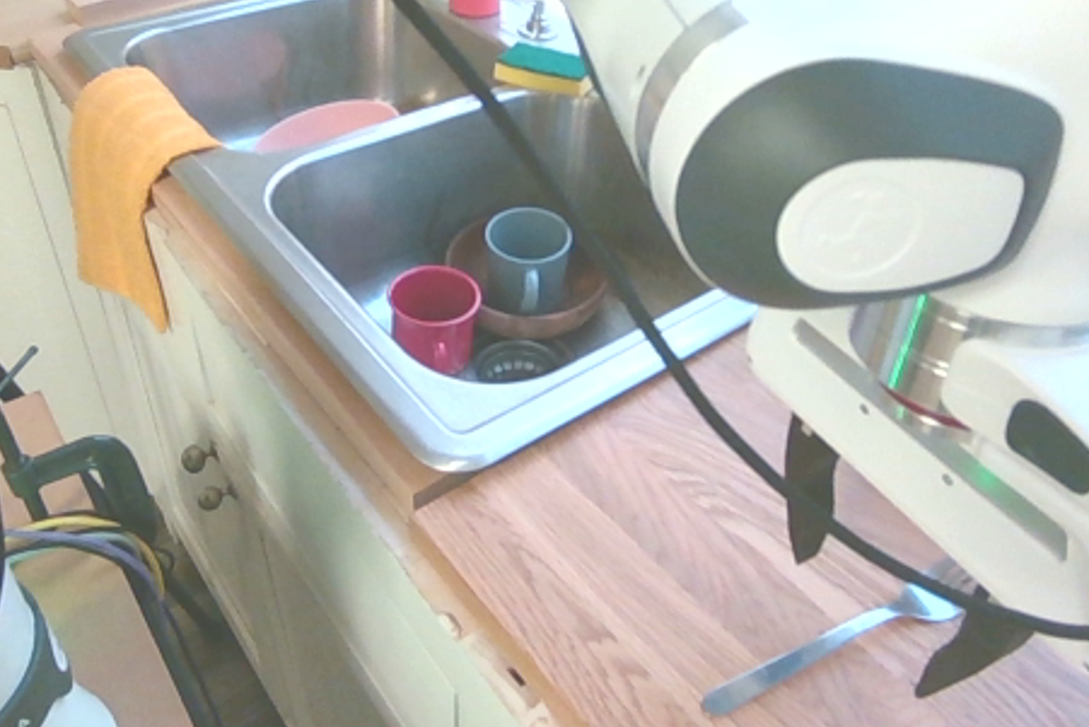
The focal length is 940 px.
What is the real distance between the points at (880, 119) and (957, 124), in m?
0.02
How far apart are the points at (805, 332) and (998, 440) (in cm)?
11.4
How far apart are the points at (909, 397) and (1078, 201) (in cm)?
10.7
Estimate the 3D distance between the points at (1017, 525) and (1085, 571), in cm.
2.6
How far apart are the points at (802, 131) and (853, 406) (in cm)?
20.3
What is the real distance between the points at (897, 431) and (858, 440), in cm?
2.5
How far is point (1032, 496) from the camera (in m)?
0.34
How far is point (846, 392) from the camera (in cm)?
41.1
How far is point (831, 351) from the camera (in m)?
0.42
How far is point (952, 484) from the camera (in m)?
0.37
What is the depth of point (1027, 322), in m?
0.31
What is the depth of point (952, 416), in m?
0.35
